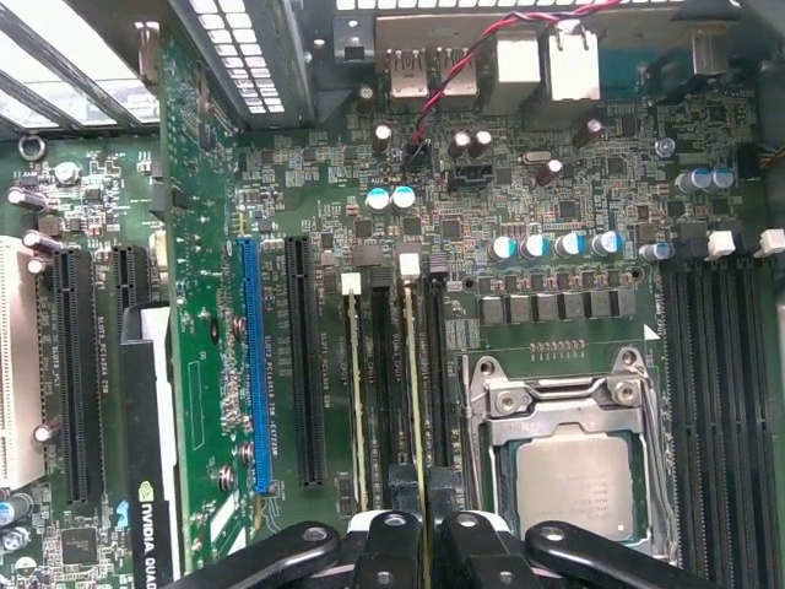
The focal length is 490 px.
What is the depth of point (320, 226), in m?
0.18
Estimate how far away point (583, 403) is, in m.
0.18
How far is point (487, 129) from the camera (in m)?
0.19
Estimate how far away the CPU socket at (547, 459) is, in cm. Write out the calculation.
True span ≈ 7.7 cm
Endpoints: (469, 464), (664, 453)
Apparent span = √((664 − 469)² + (464 − 453)²) = 195 px
Depth = focal length × true span / apparent span = 490 × 7.7 / 195 = 19.3 cm
